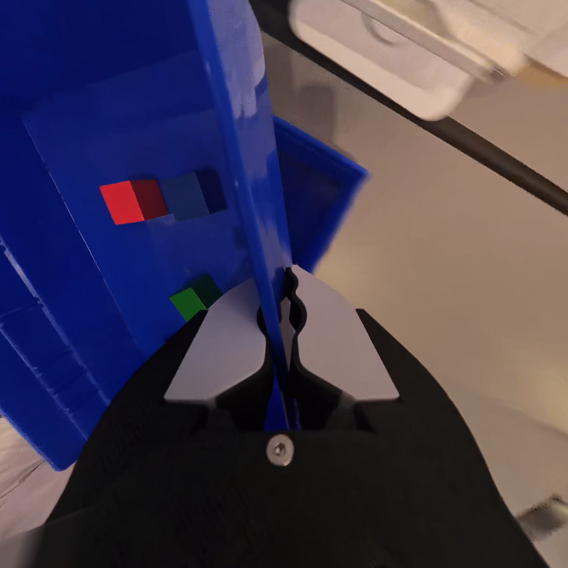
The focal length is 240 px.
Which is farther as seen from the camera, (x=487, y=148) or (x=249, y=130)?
(x=487, y=148)

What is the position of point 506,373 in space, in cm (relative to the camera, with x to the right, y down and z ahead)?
(36.1, 14.5, 38.6)

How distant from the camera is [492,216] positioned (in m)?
0.32

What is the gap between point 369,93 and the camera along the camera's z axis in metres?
0.31

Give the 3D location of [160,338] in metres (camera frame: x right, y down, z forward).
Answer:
(-0.123, 0.054, 0.238)

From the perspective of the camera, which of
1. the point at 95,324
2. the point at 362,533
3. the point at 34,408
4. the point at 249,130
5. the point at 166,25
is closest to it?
the point at 362,533

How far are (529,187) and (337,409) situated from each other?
1.377ft

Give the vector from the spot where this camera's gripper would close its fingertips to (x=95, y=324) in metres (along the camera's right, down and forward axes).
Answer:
(-0.168, 0.043, 0.069)

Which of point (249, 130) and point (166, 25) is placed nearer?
point (249, 130)

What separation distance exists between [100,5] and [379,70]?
1.019 ft

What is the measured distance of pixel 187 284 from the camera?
18.6cm

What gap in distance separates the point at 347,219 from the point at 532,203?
0.23 m

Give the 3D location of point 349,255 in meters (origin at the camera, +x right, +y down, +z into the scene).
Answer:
(0.102, -0.044, 0.372)

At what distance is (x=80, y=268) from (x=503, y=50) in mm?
364

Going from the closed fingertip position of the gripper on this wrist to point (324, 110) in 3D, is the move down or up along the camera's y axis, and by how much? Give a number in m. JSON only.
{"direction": "up", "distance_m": 0.226}

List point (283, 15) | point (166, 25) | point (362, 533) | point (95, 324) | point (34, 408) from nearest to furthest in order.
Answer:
point (362, 533) → point (166, 25) → point (34, 408) → point (95, 324) → point (283, 15)

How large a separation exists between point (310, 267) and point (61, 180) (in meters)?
0.24

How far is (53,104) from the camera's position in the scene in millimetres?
158

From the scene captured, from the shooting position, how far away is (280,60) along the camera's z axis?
0.31 metres

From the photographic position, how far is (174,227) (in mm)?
182

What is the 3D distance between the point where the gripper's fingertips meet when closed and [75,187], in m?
0.18

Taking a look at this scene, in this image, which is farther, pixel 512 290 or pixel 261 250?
pixel 512 290

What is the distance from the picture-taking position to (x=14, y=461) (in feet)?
1.43

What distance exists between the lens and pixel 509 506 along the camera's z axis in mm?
465

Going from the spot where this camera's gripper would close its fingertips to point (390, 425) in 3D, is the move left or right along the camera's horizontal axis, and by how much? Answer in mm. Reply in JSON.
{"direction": "right", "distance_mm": 27}

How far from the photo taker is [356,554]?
0.04 m

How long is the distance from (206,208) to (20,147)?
0.14m
